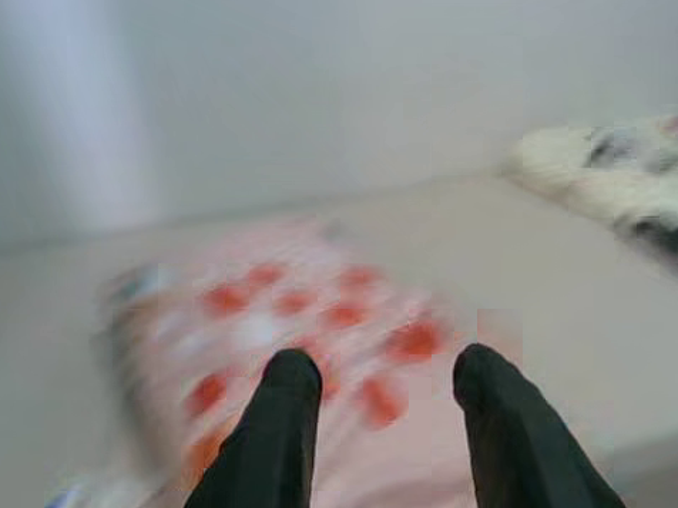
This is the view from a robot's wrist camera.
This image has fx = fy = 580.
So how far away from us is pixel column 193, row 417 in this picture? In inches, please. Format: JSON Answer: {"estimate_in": 20.3}
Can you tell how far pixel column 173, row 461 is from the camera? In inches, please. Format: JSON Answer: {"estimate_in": 20.0}
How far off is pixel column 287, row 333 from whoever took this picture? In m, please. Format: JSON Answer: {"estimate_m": 0.578}
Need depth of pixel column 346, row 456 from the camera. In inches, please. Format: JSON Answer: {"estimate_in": 18.0}
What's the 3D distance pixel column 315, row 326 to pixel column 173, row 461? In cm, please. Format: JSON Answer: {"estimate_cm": 18.4}
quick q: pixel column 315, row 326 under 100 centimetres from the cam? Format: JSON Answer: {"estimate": true}
